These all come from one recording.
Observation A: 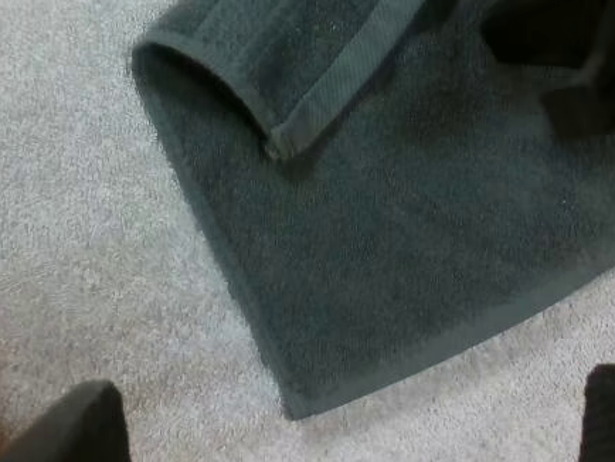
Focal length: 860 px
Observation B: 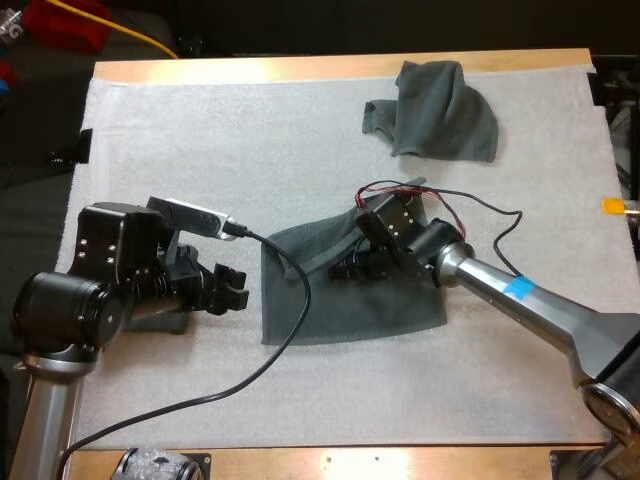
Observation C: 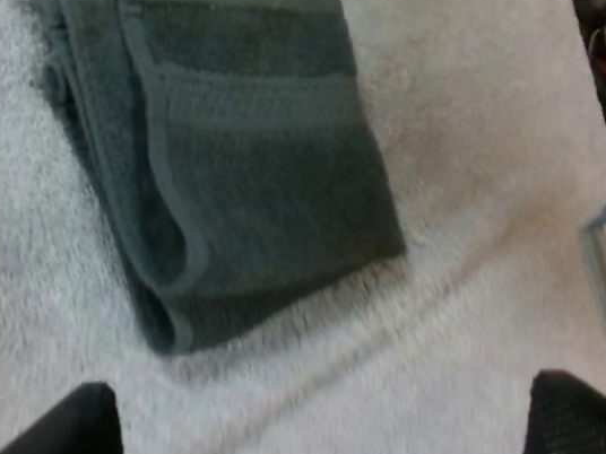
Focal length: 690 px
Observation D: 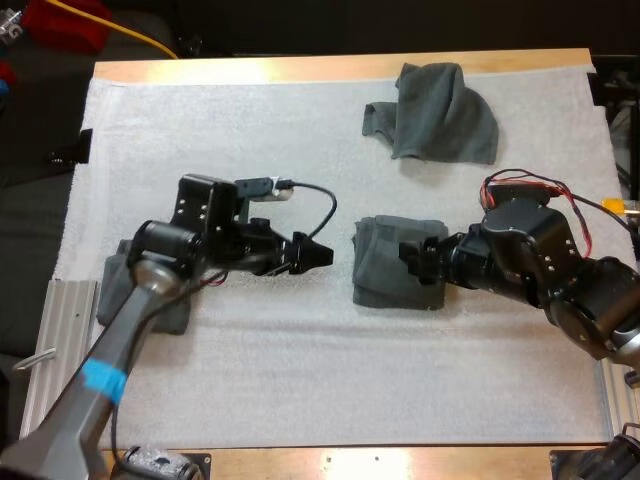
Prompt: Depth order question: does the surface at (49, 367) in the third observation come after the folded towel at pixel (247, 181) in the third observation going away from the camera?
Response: No.

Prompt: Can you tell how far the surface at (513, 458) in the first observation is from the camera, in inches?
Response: 15.0 in.

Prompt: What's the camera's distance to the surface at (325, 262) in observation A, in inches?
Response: 15.0 in or so.

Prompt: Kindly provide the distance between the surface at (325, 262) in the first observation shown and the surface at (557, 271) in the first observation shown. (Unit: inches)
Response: 4.3 in

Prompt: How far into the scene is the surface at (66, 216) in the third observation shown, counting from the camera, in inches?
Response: Roughly 9.6 in from the viewpoint.

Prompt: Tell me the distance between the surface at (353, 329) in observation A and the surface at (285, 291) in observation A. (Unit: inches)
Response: Estimated: 1.4 in.

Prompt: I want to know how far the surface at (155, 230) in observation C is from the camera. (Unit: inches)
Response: About 10.2 in from the camera.

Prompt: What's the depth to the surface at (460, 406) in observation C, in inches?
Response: The surface at (460, 406) in observation C sits about 15.2 in away.

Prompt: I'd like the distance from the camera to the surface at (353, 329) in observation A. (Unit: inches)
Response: The depth is 14.9 in.

